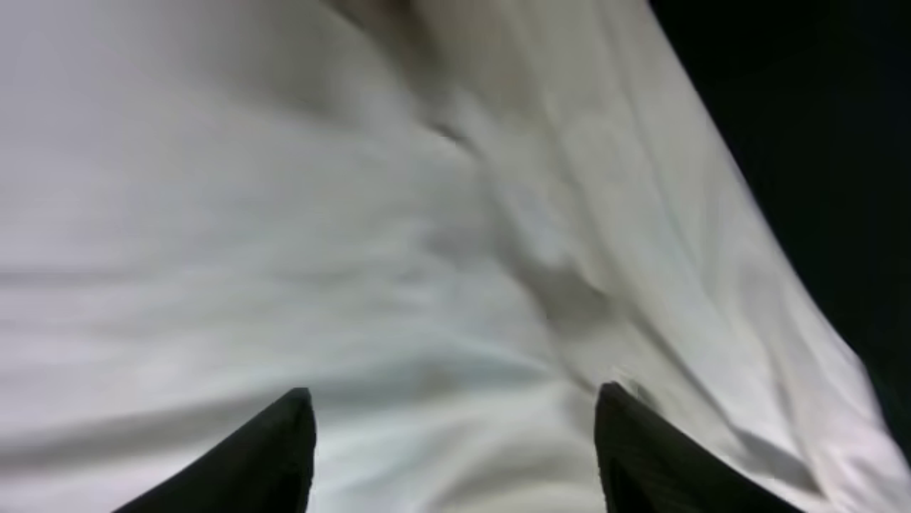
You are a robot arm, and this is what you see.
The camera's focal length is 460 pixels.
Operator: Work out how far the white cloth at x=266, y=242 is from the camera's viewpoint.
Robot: approximately 0.177m
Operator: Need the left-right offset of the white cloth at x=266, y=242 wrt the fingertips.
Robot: left 0.072m
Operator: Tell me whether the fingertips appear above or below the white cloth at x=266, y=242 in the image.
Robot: below
